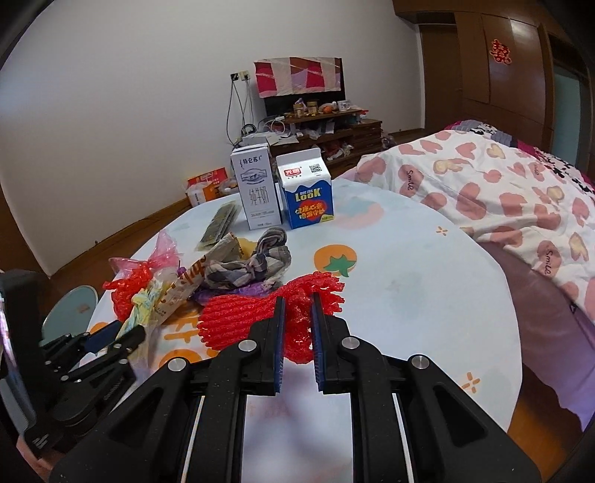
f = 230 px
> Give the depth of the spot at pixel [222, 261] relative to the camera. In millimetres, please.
Maybe 241 millimetres.
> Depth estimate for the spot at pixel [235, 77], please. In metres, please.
Estimated at 1.576 metres.
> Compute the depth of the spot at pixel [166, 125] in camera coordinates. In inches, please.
Around 58.6 inches.
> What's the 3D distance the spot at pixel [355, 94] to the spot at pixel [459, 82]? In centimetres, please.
Around 185.1 centimetres.
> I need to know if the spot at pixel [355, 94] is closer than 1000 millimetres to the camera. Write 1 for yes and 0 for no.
0
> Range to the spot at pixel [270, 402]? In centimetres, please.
It's about 16.1 centimetres away.
